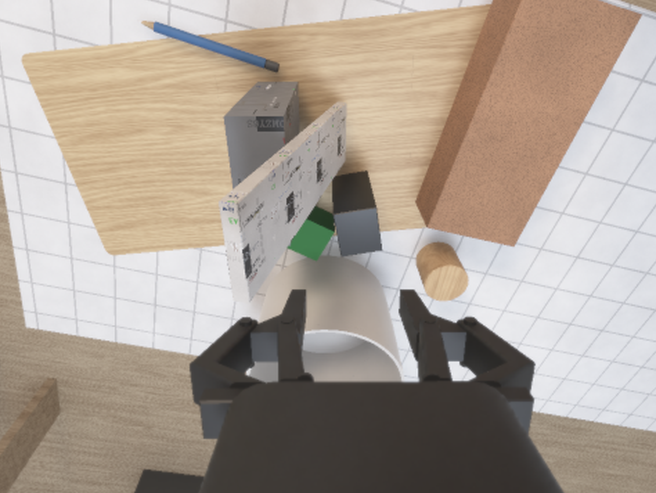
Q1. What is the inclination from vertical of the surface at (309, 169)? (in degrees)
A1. 15

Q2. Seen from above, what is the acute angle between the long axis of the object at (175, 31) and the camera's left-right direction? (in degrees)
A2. 17

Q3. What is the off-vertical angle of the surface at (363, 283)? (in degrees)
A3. 2

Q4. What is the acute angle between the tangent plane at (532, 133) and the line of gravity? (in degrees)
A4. 90

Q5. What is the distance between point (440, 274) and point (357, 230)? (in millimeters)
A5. 134

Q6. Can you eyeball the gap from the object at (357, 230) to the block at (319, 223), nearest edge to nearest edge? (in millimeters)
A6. 6

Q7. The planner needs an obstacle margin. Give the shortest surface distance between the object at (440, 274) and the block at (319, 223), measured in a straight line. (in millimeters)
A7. 116

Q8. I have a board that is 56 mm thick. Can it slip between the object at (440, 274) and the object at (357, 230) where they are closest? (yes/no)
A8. Yes

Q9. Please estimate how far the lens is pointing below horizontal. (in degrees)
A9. 59

